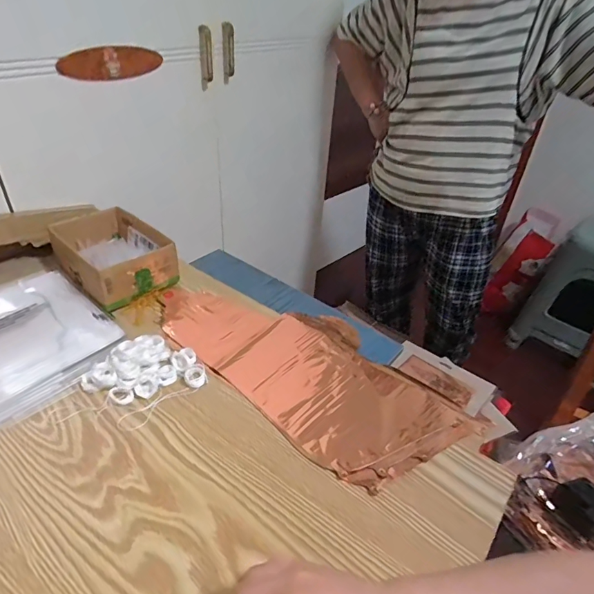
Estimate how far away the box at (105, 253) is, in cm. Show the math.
Endpoints: (68, 277), (166, 235)
True size ≈ 16.8 cm
Size in pixels = sqrt((166 - 68)^2 + (277 - 235)^2) = 107 px
Focal length ≈ 430 px
Depth = focal length * true size / size in pixels = 430 * 16.8 / 107 = 67.5 cm
